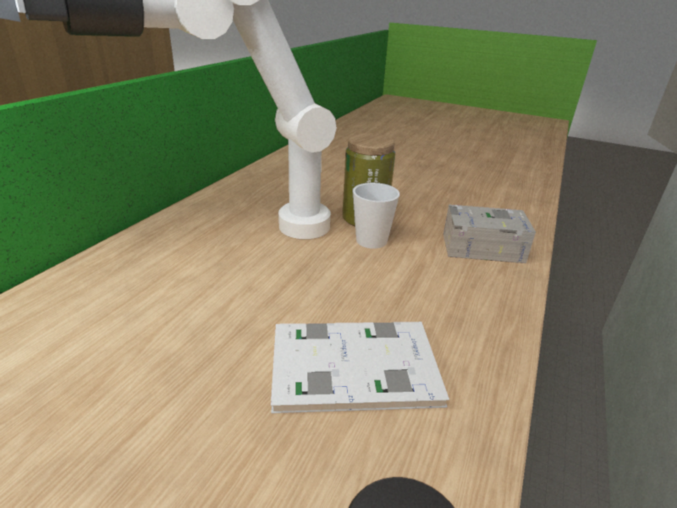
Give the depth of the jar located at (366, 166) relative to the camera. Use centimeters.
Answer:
~74.3 cm
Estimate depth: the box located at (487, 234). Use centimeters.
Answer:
~70.9 cm
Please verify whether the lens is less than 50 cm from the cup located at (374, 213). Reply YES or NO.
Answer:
NO
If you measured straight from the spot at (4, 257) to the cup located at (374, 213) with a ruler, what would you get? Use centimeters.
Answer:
~51.5 cm
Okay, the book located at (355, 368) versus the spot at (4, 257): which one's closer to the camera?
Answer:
The book located at (355, 368)
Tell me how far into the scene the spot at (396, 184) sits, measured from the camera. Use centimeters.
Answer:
~99.1 cm
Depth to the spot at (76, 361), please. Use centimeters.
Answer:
~50.8 cm
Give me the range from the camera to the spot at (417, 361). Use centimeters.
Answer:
~51.5 cm
